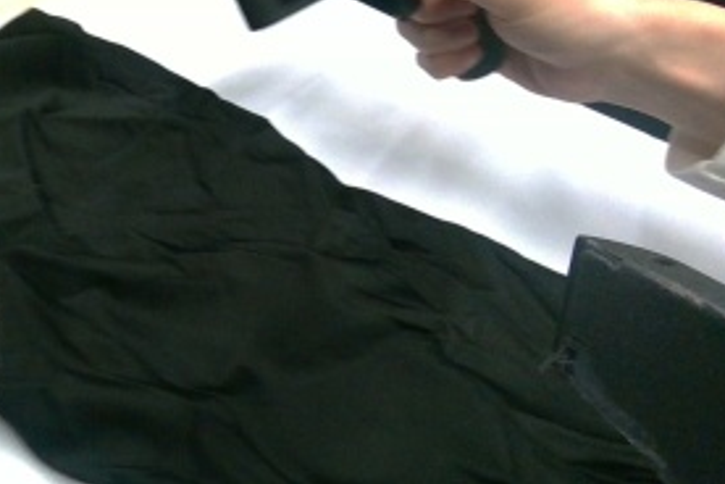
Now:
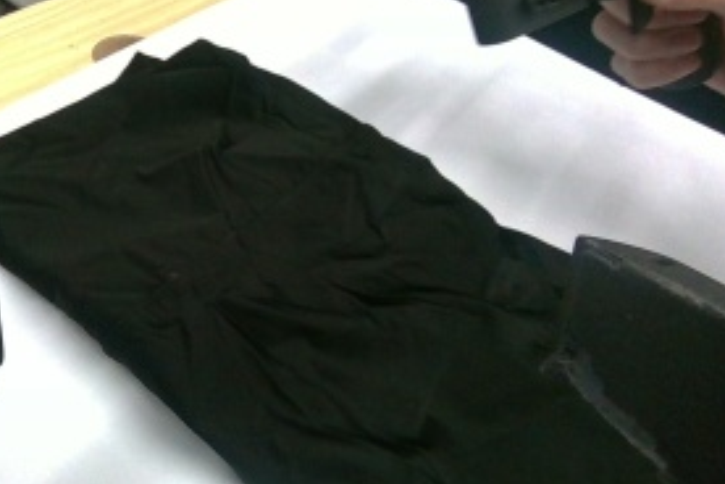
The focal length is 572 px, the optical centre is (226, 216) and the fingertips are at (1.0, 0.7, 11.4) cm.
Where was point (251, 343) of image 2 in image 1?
[39, 293]
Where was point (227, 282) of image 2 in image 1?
[20, 235]
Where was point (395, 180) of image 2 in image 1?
[230, 139]
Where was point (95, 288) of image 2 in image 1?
out of view
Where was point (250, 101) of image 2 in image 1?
[84, 68]
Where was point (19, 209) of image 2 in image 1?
out of view
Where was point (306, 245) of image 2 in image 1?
[125, 203]
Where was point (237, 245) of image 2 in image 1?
[38, 199]
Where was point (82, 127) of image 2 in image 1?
out of view
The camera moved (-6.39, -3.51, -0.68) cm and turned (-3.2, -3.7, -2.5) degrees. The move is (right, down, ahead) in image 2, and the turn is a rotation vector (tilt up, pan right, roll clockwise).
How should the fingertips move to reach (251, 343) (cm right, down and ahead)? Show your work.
Match in image 1: (39, 293)
Lens distortion: small
With the camera's turn undone = (39, 293) rotated by (3.2, 3.7, 2.5) degrees = (78, 252)
Parallax in x = 78 − 251 = -173 px
Pixels from centre = 78 − 226 = -148 px
Depth = (focal length × move right − pixels from centre × move ahead) ÷ parallax = (572 × (-6.39) − (-148) × (-0.68)) ÷ (-173) = (-3655.08 − 100.64) ÷ (-173) = -3755.72 ÷ (-173) = 21.7 cm
Right of the camera = (x − centre x) × depth ÷ focal length = (251 − 226) × 21.7 ÷ 572 = 0.9 cm
Down from the camera = (y − centre y) × depth ÷ focal length = (343 − 216) × 21.7 ÷ 572 = 4.8 cm
From the fingertips = (right, down, depth) − fingertips = (0.9, 4.8, 21.7) − (1.0, 0.7, 11.4) = (-0.1, 4.1, 10.3) cm
Between the fingers? no
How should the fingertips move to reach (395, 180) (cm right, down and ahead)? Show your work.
Match in image 1: (230, 139)
Lens distortion: small
With the camera's turn undone = (230, 139) rotated by (3.2, 3.7, 2.5) degrees = (271, 107)
Parallax in x = 271 − 395 = -124 px
Pixels from centre = 271 − 226 = 45 px
Depth = (focal length × move right − pixels from centre × move ahead) ÷ parallax = (572 × (-6.39) − 45 × (-0.68)) ÷ (-124) = (-3655.08 − (-30.6)) ÷ (-124) = -3624.48 ÷ (-124) = 29.2 cm
Right of the camera = (x − centre x) × depth ÷ focal length = (395 − 226) × 29.2 ÷ 572 = 8.6 cm
Down from the camera = (y − centre y) × depth ÷ focal length = (180 − 216) × 29.2 ÷ 572 = -1.8 cm
From the fingertips = (right, down, depth) − fingertips = (8.6, -1.8, 29.2) − (1.0, 0.7, 11.4) = (7.6, -2.5, 17.8) cm
Between the fingers? no
